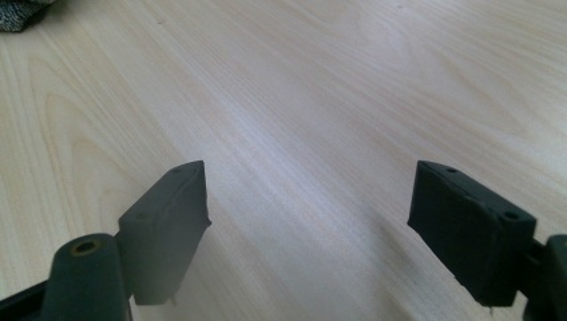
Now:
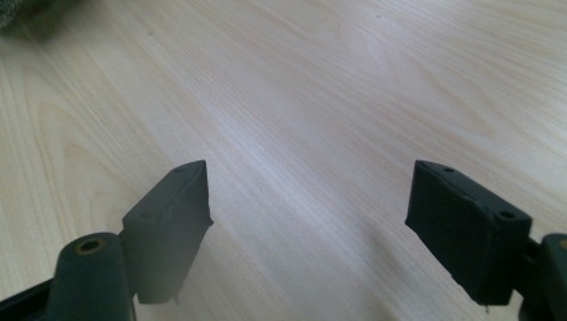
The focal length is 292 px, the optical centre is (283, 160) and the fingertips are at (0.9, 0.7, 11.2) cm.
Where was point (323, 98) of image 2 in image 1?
[343, 93]
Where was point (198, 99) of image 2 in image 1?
[211, 92]
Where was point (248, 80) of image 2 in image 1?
[263, 73]
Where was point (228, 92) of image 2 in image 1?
[242, 86]
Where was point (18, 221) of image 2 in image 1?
[24, 218]
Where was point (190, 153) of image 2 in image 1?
[203, 149]
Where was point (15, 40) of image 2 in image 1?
[20, 29]
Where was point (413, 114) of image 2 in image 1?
[440, 111]
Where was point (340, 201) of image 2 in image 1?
[359, 200]
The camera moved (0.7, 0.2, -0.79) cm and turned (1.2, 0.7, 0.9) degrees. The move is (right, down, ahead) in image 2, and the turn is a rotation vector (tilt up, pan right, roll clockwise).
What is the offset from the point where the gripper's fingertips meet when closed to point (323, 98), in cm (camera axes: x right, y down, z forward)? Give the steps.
Match in image 1: (343, 93)
Lens distortion: small
Corrected for the turn = (343, 93) rotated by (-1.2, -0.7, -0.9) degrees = (338, 99)
Parallax in x = 338 - 323 = 15 px
Pixels from centre = 338 - 283 = 55 px
Depth = (focal length * move right - pixels from centre * move ahead) / parallax = (292 * 0.7 - 55 * (-0.79)) / 15 = (204.4 - (-43.45)) / 15 = 247.85 / 15 = 16.5 cm
Right of the camera = (x - centre x) * depth / focal length = (323 - 283) * 16.5 / 292 = 2.3 cm
Down from the camera = (y - centre y) * depth / focal length = (98 - 160) * 16.5 / 292 = -3.5 cm
From the fingertips = (right, down, depth) - fingertips = (2.3, -3.5, 16.5) - (0.9, 0.7, 11.2) = (1.4, -4.2, 5.3) cm
Would the fingertips close on that exact spot? no
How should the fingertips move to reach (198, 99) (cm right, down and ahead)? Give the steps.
Match in image 1: (211, 92)
Lens distortion: small
Corrected for the turn = (211, 92) rotated by (-1.2, -0.7, -0.9) degrees = (207, 99)
Parallax in x = 207 - 198 = 9 px, too small to triangulate
Estimated depth: about 16.8 cm
Right of the camera = (x - centre x) * depth / focal length = (198 - 283) * 16.8 / 292 = -4.9 cm
Down from the camera = (y - centre y) * depth / focal length = (99 - 160) * 16.8 / 292 = -3.5 cm
From the fingertips = (right, down, depth) - fingertips = (-4.9, -3.5, 16.8) - (0.9, 0.7, 11.2) = (-5.8, -4.2, 5.6) cm
Would the fingertips close on that exact spot? no
